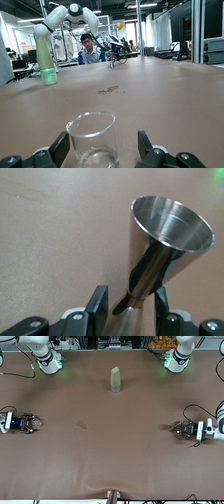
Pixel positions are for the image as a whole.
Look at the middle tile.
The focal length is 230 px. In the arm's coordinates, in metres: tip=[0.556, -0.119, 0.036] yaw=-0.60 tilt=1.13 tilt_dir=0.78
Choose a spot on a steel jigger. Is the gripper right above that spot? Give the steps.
Steel jigger: at (158, 271)
Spot straight below the gripper: (130, 306)
Gap right in the image ≈ -0.003 m
Gap up in the image ≈ -0.020 m, after correcting for the viewing angle (in raw pixels, the point is above the landing spot)
Image right, in the arm's axes = (cos(yaw), sin(yaw)) = (cos(-0.60), sin(-0.60)) = (0.825, -0.565)
Image up, in the arm's axes = (-sin(yaw), cos(yaw)) = (0.565, 0.825)
Move = gap right * image right + gap up * image up = -0.003 * (0.825, -0.565) + (-0.020) * (0.565, 0.825) = (-0.014, -0.015) m
Target = tip + move = (0.556, -0.119) + (-0.014, -0.015) = (0.542, -0.134) m
Length of the move = sqrt((-0.014)^2 + (-0.015)^2) = 0.021 m
Lined up (within 0.02 m)? 0.021 >= 0.02, so no
